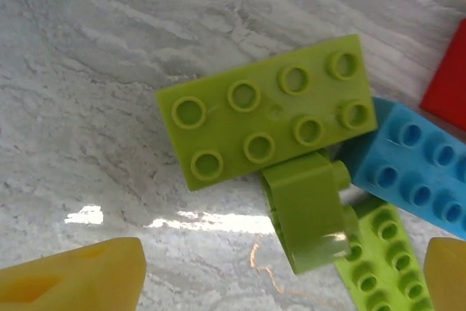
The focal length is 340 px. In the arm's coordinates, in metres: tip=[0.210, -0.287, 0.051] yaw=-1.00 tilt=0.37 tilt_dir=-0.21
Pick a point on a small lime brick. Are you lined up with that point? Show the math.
Small lime brick: at (303, 211)
Going straight down, the gripper lands at: (278, 244)
Offset right in the image ≈ 0.007 m
Offset up in the image ≈ 0.011 m
Image right, in the arm's axes = (cos(yaw), sin(yaw)) = (cos(-1.00), sin(-1.00)) = (0.540, -0.841)
Image up, in the arm's axes = (-sin(yaw), cos(yaw)) = (0.841, 0.540)
Move = offset right × image right + offset up × image up = 0.007 × (0.540, -0.841) + 0.011 × (0.841, 0.540) = (0.013, 0.000) m
Goal = tip + move = (0.210, -0.287) + (0.013, 0.000) = (0.223, -0.287) m
Distance to move = √(0.013² + 0.000²) = 0.013 m
Lined up (within 0.02 m)? 0.013 < 0.02, so yes
